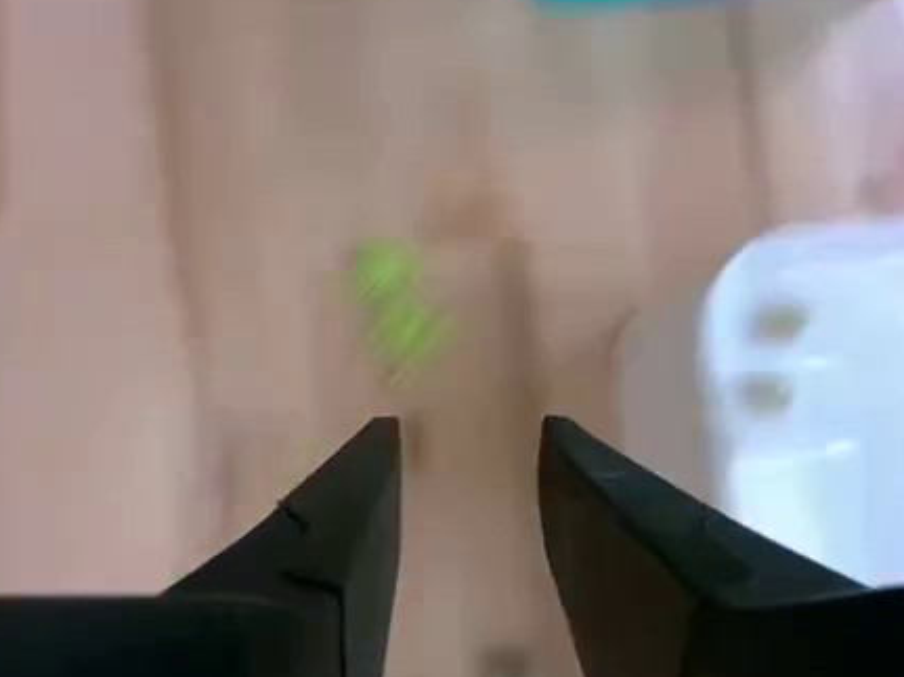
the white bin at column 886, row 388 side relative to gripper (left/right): right
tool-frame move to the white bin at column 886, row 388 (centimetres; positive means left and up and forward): (-16, -5, 13)
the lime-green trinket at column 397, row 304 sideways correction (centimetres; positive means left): 2
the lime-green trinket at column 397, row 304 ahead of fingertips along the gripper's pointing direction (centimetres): 13
